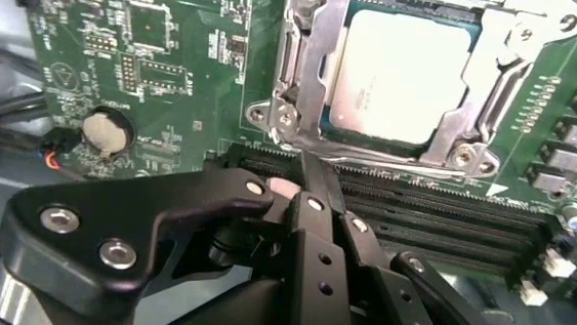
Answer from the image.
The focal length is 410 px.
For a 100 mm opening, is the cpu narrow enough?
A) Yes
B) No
A)
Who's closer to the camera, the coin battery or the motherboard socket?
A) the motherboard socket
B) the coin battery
A)
